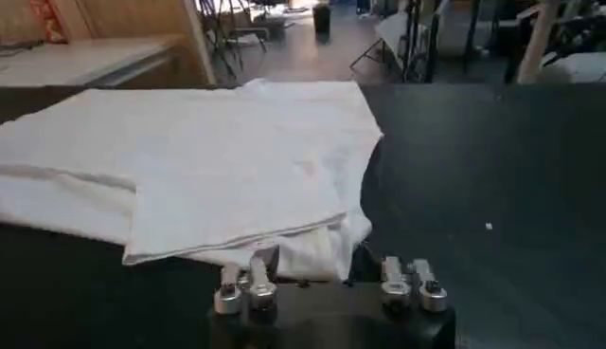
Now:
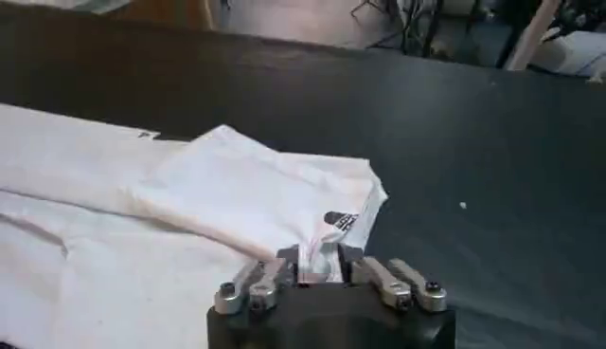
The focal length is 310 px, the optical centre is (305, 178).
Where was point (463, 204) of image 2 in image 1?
[489, 225]
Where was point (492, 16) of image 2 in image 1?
[488, 52]
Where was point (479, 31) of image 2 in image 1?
[477, 67]
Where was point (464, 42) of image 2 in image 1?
[464, 78]
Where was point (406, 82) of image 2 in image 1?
[405, 106]
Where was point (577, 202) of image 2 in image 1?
out of view
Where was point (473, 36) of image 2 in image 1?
[472, 72]
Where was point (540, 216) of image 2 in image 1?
[590, 230]
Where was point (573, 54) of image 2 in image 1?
[577, 73]
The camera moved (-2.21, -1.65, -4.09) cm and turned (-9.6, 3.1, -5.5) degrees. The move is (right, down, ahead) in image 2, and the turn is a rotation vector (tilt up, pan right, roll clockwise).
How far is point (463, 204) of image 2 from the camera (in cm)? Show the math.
Match in image 1: (489, 225)
Lens distortion: small
Corrected for the turn = (489, 225) rotated by (9.6, -3.1, 5.5) degrees = (462, 188)
Shift in y = 188 - 204 = -16 px
Pixels from centre = 188 - 178 = 10 px
Depth = (focal length * move down - pixels from centre * move ahead) / shift = (310 * (-1.65) - 10 * (-4.09)) / (-16) = (-511.5 - (-40.9)) / (-16) = -470.6 / (-16) = 29.4 cm
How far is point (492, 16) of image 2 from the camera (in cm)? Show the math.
Match in image 1: (488, 52)
Lens distortion: small
Corrected for the turn = (488, 52) rotated by (9.6, -3.1, 5.5) degrees = (494, 11)
Shift in y = 11 - 16 = -5 px, too small to triangulate
Depth ≈ 331.6 cm
